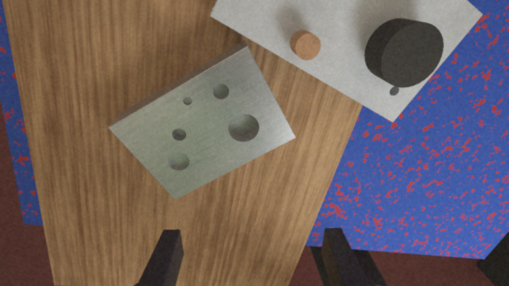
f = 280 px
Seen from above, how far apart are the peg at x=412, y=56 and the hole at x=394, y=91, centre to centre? Approximately 0.038 m
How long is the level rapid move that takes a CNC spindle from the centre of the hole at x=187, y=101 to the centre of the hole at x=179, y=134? Approximately 0.031 m
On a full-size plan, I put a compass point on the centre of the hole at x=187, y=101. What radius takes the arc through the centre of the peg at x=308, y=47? Approximately 0.100 m
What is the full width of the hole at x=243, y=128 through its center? Approximately 0.027 m
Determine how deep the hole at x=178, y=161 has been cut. Approximately 0.005 m
